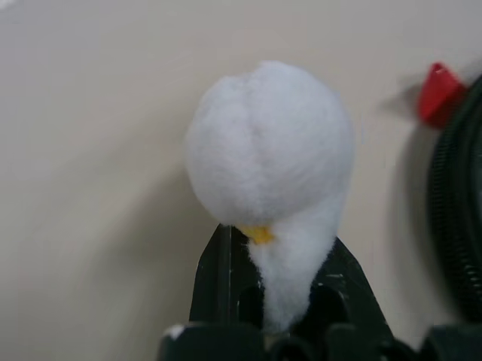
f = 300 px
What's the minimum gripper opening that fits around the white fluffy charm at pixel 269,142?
about 3.5 centimetres

